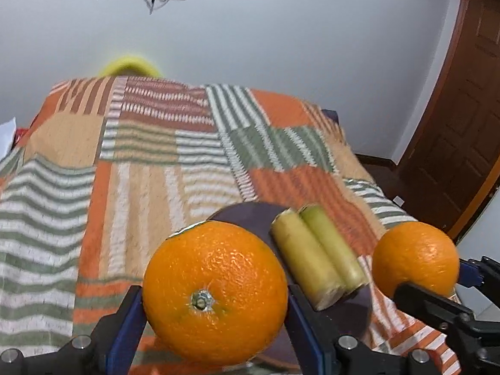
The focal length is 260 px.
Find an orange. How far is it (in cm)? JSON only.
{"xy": [214, 293], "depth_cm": 9.2}
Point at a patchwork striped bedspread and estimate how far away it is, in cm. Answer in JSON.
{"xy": [118, 163], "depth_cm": 34.3}
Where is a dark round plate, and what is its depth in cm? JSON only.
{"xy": [349, 314], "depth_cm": 23.1}
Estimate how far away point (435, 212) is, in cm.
150.8
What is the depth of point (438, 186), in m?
1.466
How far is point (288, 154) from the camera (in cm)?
43.2
